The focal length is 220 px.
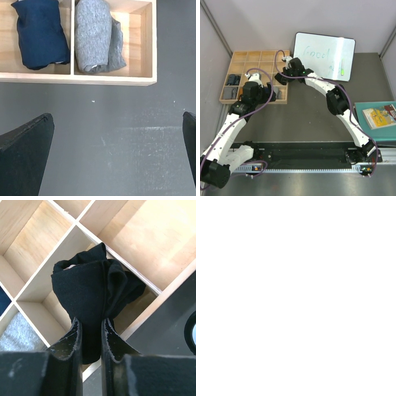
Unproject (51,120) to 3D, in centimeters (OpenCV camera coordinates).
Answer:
(-3.1, 1.5, 15.2)

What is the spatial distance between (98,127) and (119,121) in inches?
1.29

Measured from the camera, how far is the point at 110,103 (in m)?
0.333

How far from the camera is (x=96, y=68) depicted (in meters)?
0.309

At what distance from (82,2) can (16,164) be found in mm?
244

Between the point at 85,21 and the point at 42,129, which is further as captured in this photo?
the point at 85,21

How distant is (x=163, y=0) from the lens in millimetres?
351

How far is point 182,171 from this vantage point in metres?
0.345

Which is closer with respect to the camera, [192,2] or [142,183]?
[142,183]

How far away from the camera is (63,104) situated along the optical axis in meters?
0.324

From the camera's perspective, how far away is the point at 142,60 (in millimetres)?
333

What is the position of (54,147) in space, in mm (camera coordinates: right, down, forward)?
(-60, 70, 320)

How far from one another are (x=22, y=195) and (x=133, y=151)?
0.808 feet

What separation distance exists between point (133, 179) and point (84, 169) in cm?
7.7

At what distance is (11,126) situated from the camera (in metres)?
0.313

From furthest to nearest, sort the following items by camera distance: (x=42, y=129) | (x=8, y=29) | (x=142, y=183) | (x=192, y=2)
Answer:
(x=192, y=2) → (x=142, y=183) → (x=8, y=29) → (x=42, y=129)

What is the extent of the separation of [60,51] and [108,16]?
8.1 cm

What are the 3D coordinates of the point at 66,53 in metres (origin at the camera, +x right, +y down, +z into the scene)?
(-0.041, -0.059, 0.290)

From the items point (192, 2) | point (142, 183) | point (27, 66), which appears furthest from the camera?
point (192, 2)

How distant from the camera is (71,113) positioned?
0.325 m

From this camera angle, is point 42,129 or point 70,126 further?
point 70,126

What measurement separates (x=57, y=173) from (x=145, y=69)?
0.636 feet

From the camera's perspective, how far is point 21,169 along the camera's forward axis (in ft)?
0.345
